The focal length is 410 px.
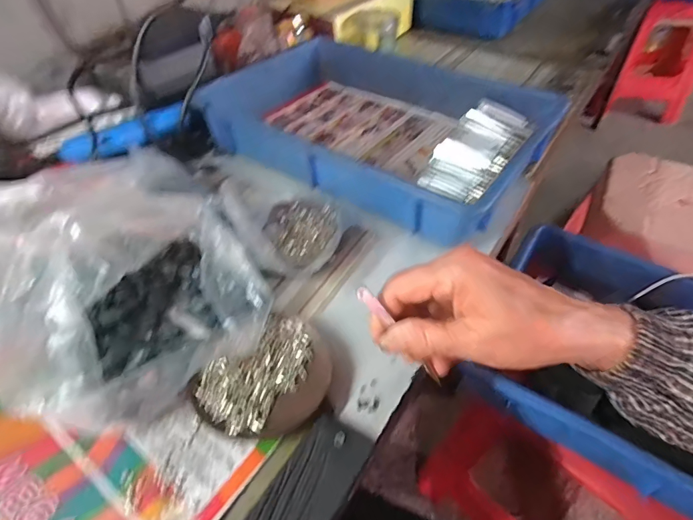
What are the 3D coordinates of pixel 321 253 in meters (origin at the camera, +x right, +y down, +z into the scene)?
(-0.027, -0.007, 0.439)

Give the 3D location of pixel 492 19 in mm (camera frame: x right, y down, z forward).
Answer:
(304, -500, 839)

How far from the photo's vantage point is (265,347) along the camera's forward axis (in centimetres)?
35.5

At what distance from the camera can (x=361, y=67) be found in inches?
27.34

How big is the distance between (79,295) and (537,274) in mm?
586

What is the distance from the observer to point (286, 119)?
0.661 meters

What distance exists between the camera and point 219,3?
2.388 ft

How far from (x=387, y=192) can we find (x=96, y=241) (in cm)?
29.0

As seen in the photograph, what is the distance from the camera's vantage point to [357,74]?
705 mm

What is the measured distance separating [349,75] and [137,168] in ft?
1.331

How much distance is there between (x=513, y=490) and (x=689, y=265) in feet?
1.799

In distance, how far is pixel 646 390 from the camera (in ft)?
0.778

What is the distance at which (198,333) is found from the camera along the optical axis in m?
0.376

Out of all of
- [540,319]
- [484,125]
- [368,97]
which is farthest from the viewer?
[368,97]

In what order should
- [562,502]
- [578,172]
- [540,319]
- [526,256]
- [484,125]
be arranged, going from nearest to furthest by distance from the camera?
1. [540,319]
2. [484,125]
3. [526,256]
4. [562,502]
5. [578,172]

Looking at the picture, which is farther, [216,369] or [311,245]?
[311,245]

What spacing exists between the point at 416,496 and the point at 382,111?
779 millimetres

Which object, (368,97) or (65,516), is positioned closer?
(65,516)

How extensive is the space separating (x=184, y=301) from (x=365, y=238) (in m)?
0.204

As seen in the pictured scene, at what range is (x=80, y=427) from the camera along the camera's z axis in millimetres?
318

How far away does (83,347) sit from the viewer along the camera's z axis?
33.4cm

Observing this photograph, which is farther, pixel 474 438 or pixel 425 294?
pixel 474 438

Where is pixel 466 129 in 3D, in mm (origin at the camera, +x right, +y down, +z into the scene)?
(159, -172, 535)
